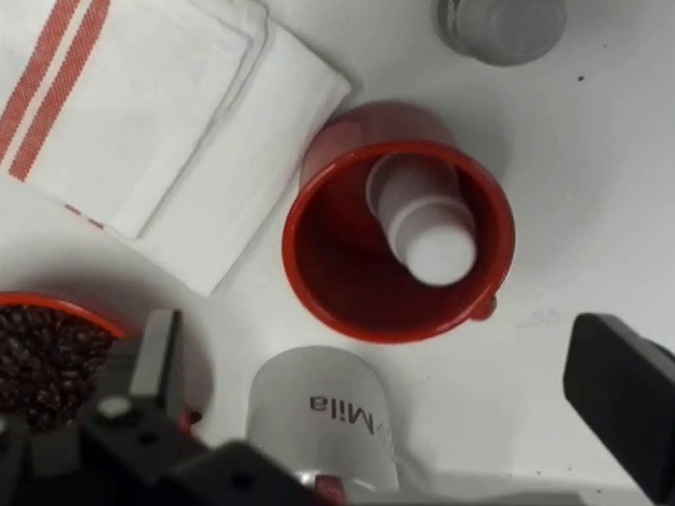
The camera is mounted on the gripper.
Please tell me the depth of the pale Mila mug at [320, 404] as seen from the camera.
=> 36.9 cm
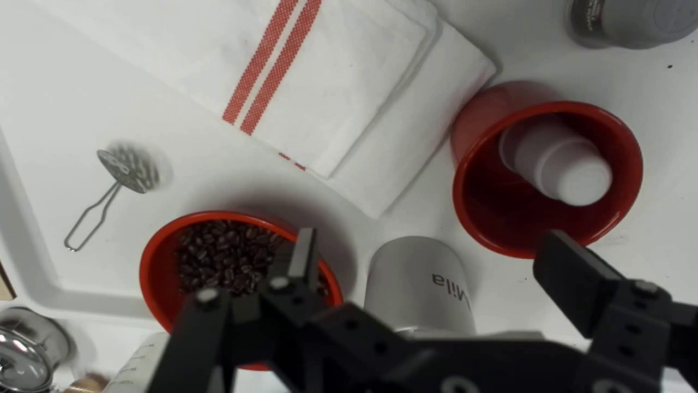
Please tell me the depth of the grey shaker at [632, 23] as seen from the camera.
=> 18.5 cm
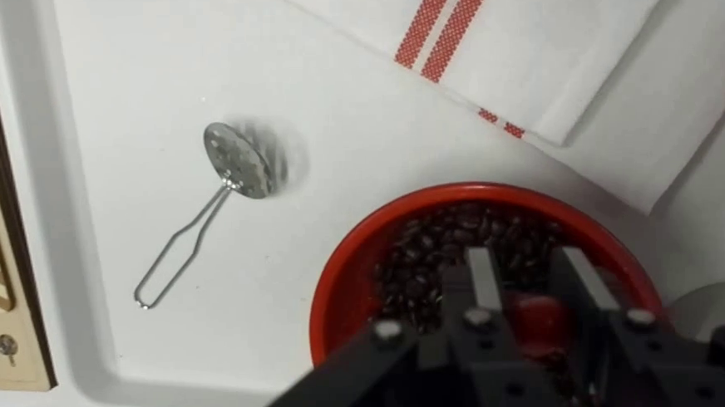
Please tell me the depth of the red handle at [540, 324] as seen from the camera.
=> 14.7 cm
